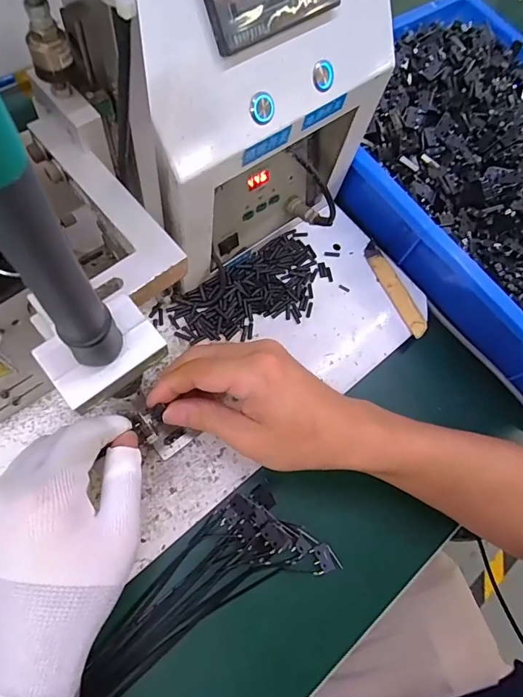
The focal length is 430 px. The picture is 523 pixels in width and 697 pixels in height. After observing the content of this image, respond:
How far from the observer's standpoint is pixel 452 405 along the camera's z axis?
413mm

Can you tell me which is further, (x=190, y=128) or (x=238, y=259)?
(x=238, y=259)

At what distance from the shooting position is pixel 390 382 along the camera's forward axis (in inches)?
16.87

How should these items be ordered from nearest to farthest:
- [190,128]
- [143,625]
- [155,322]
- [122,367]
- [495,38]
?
1. [122,367]
2. [190,128]
3. [143,625]
4. [155,322]
5. [495,38]

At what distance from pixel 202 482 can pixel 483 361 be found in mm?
274

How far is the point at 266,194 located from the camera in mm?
370

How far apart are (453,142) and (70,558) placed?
1.551 feet

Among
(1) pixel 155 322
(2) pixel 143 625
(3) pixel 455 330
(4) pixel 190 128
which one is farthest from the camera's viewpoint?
(3) pixel 455 330

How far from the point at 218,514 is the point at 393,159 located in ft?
1.152

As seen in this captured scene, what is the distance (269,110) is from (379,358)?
0.737 feet

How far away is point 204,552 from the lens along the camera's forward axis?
1.078 feet

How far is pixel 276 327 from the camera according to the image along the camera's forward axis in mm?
383

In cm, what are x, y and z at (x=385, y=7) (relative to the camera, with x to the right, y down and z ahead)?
(8.2, -22.6, 27.8)

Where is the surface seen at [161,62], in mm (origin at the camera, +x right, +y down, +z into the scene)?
(-50, -143, 208)

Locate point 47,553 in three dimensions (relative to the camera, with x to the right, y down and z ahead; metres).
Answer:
(-0.111, 0.106, 0.224)

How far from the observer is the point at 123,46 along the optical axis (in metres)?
0.161

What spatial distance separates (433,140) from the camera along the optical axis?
0.427 meters

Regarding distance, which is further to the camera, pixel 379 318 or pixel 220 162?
pixel 379 318

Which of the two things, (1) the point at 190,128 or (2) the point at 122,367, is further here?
(1) the point at 190,128

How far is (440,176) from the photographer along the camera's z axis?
405 millimetres

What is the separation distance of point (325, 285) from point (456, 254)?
0.114 metres

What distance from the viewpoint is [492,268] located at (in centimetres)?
38.5

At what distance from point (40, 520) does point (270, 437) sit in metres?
0.138
